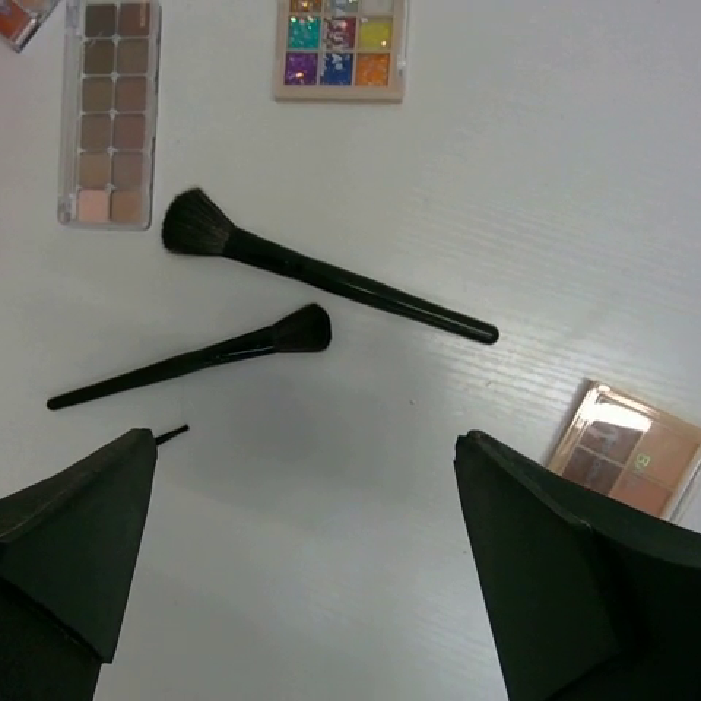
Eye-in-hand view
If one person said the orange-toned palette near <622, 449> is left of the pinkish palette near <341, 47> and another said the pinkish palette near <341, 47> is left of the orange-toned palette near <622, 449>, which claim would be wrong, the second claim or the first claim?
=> The first claim
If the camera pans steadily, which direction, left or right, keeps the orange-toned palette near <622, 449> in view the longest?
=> Right
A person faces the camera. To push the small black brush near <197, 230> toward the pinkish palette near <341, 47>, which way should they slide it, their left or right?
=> Left
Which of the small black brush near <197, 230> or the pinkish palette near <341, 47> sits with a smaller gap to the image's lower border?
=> The small black brush
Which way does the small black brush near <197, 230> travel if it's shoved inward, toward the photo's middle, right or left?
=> Right
